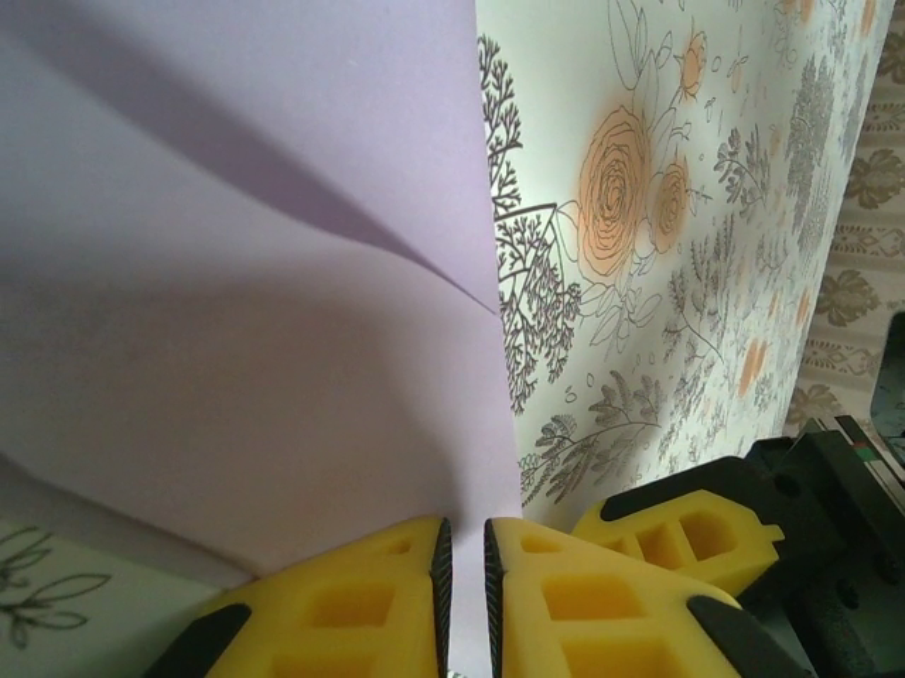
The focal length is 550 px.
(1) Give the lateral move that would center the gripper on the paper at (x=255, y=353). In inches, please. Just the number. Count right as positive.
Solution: -1
